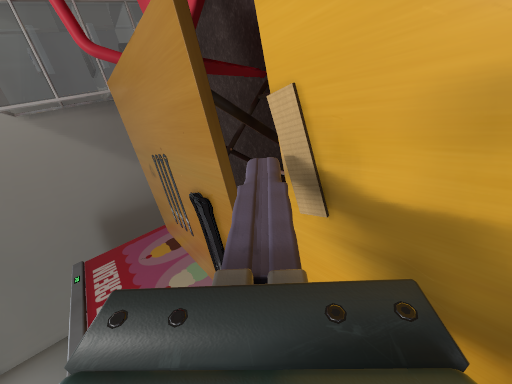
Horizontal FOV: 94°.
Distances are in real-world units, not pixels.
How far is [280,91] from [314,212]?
91 mm

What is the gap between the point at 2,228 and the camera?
133.2 centimetres

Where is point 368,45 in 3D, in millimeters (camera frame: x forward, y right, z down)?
(110, 52, -68)

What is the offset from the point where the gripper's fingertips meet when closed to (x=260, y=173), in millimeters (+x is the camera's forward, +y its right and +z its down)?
(-25, -3, 5)

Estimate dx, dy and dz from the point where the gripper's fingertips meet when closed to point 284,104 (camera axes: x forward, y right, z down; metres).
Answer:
(-0.005, 0.014, -0.043)

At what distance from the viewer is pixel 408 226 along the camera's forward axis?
0.422 ft

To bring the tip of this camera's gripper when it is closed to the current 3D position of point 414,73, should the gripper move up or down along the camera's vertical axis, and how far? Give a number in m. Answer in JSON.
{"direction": "up", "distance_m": 0.034}

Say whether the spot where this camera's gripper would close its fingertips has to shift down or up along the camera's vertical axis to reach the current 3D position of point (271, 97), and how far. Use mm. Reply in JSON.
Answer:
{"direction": "up", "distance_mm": 51}

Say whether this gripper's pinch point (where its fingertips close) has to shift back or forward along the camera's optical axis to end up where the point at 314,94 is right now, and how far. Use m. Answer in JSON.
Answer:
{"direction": "back", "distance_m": 0.024}

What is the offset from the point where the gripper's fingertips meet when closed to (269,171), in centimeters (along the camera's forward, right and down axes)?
(-2.5, 0.3, 0.4)

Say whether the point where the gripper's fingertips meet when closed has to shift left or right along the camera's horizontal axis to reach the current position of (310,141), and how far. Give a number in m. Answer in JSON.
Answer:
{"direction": "right", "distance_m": 0.031}

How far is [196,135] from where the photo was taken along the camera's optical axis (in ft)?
1.027

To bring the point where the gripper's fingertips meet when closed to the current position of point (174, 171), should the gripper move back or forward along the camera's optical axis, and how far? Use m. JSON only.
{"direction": "forward", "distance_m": 0.307}

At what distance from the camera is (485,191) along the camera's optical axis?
97 mm

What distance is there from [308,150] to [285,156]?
0.025 metres

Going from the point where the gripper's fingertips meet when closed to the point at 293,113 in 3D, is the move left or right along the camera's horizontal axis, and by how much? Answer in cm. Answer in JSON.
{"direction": "right", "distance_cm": 2.0}

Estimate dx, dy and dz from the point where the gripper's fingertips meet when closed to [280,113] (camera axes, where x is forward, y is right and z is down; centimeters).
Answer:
(0.1, 1.2, -3.9)

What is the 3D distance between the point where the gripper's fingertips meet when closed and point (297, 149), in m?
0.028

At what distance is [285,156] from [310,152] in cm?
2.6

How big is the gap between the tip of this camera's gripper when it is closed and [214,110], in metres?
0.144
